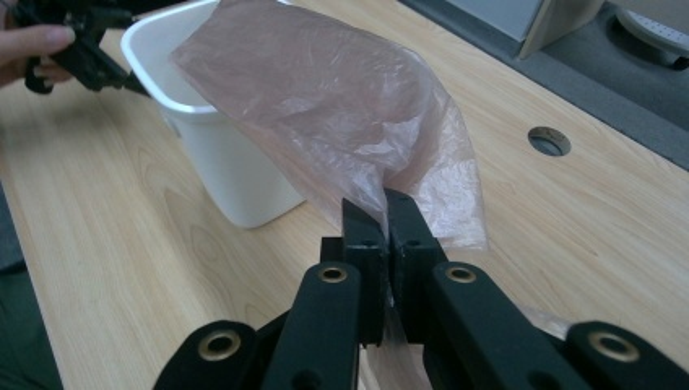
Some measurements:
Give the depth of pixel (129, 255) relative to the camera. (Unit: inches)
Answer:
12.4 inches.
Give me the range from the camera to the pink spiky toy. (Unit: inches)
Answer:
Not in the image.
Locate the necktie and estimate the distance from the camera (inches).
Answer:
No necktie in view.
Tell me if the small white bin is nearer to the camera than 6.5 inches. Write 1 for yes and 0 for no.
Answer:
0
